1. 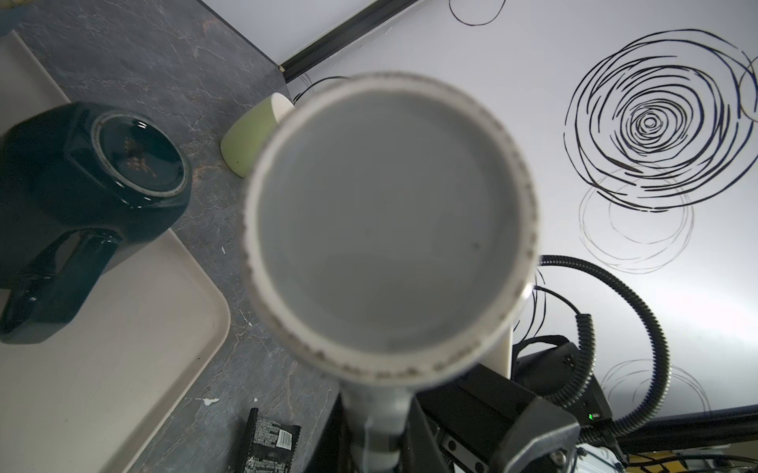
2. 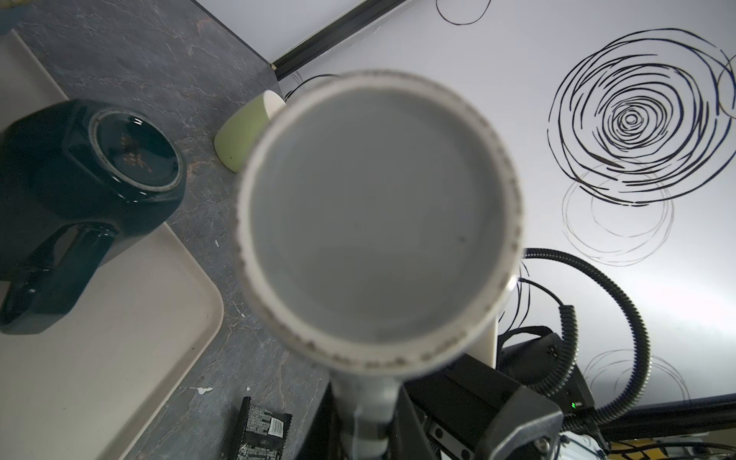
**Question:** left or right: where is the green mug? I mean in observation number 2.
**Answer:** left

